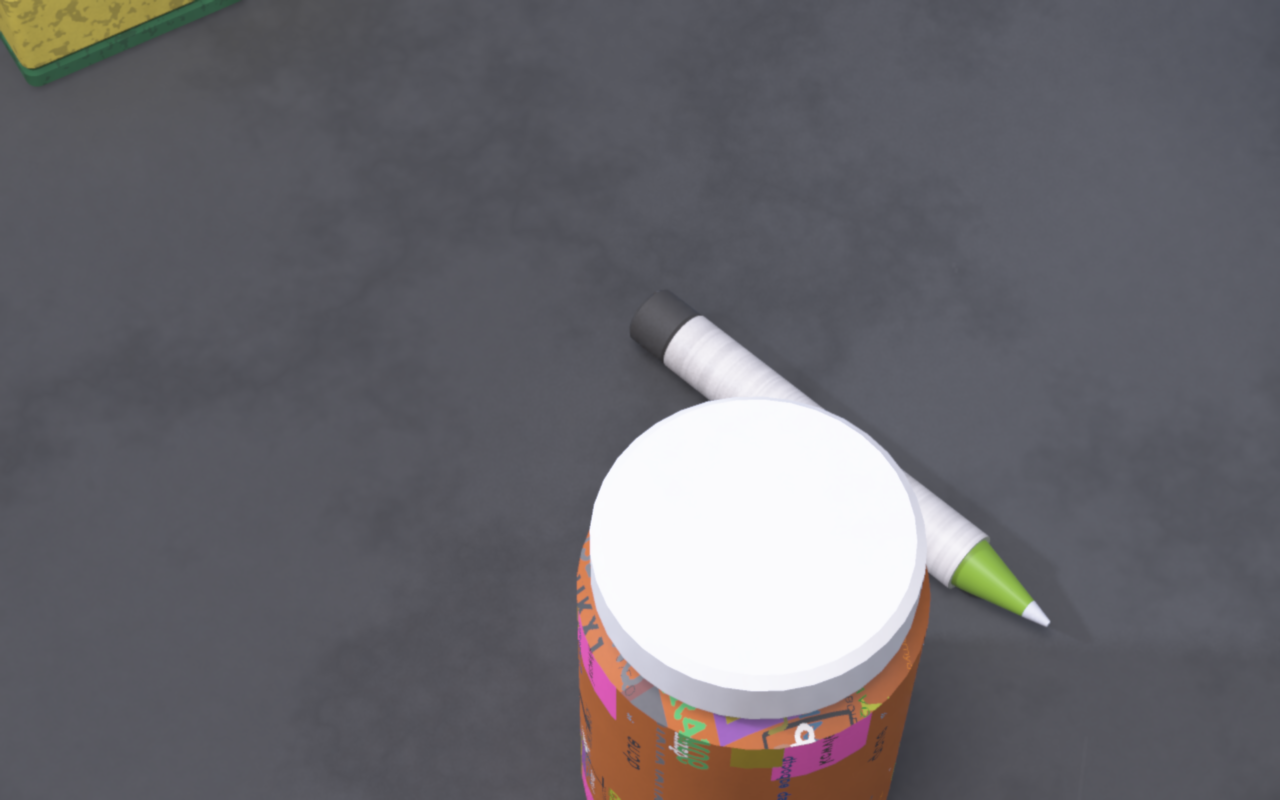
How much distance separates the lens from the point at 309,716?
0.52 metres

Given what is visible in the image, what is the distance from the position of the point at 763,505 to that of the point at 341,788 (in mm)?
131

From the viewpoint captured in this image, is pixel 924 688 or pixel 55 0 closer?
pixel 924 688

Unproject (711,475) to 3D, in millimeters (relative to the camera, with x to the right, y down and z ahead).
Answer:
(13, 13, 433)

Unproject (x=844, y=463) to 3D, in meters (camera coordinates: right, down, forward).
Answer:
(0.036, 0.011, 0.435)

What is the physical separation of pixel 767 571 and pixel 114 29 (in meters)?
0.27

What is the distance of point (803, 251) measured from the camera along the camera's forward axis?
58.4 centimetres

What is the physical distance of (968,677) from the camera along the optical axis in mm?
524

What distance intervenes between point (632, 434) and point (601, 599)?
13.4cm

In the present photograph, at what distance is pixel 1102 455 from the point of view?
554 millimetres

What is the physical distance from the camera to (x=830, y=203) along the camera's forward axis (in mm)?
592

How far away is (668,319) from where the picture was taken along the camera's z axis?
0.56 meters

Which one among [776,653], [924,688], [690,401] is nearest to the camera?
[776,653]

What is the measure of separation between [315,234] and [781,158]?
0.12 m

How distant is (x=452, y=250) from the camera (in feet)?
1.91

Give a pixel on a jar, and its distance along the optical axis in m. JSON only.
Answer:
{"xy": [749, 610], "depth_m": 0.419}

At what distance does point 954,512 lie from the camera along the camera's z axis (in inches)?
20.93

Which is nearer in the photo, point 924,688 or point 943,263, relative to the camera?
point 924,688
